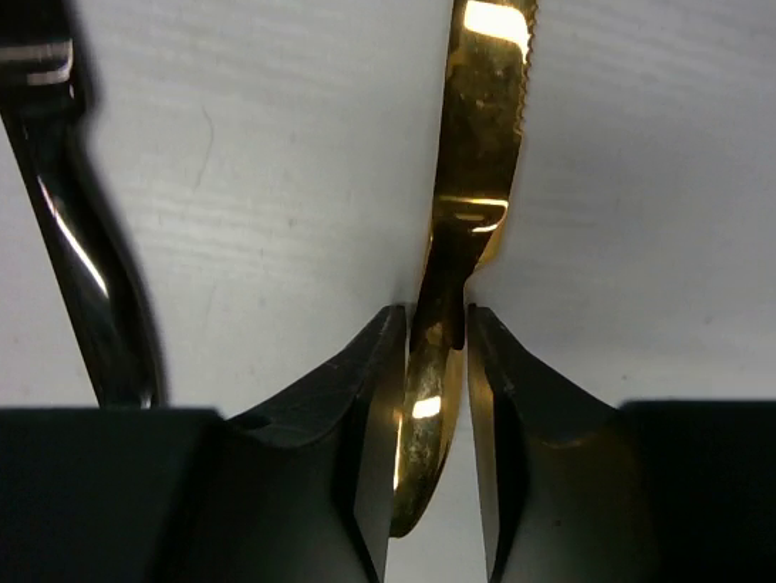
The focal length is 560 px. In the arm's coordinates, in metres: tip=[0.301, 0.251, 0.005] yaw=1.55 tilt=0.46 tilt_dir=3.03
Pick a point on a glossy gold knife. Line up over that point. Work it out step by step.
Glossy gold knife: at (485, 114)
Spot straight below the gripper: (434, 317)
Gap right in the image ≈ 0.013 m
Gap up in the image ≈ 0.054 m
Image right, in the arm's axes = (cos(yaw), sin(yaw)) = (cos(1.55), sin(1.55)) = (0.021, 1.000)
Image up, in the arm's axes = (-sin(yaw), cos(yaw)) = (-1.000, 0.021)
Move = gap right · image right + gap up · image up = 0.013 · (0.021, 1.000) + 0.054 · (-1.000, 0.021) = (-0.054, 0.014) m
Target = tip + move = (0.301, 0.251) + (-0.054, 0.014) = (0.247, 0.265) m
Distance to move = √((-0.054)² + 0.014²) = 0.056 m
Lined up to begin with (within 0.02 m)? 0.056 ≥ 0.02, so no
